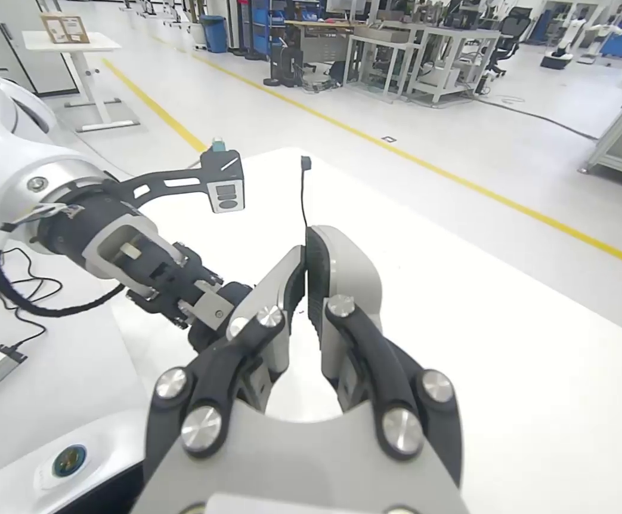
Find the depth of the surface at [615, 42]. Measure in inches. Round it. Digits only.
186
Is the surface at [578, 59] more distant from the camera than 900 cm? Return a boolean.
false
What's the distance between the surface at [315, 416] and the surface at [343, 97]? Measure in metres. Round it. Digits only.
3.88
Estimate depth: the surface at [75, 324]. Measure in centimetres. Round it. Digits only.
107
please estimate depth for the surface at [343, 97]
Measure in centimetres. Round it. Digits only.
340
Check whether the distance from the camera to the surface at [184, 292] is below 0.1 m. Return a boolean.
false
